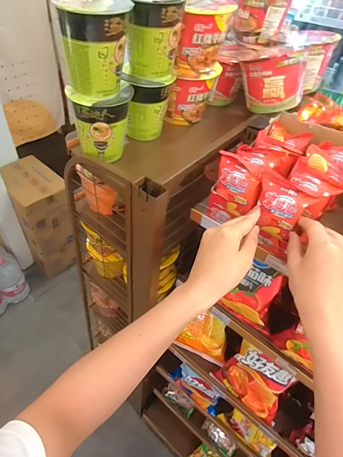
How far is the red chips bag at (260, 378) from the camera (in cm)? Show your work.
Opposite edges: (213, 372), (274, 416)
True span ≈ 17.3 cm
Span in the image = √((274 − 213)² + (416 − 372)²) = 75 px
Focal length ≈ 300 px
Depth = focal length × true span ÷ span in the image = 300 × 17.3 ÷ 75 = 69.2 cm
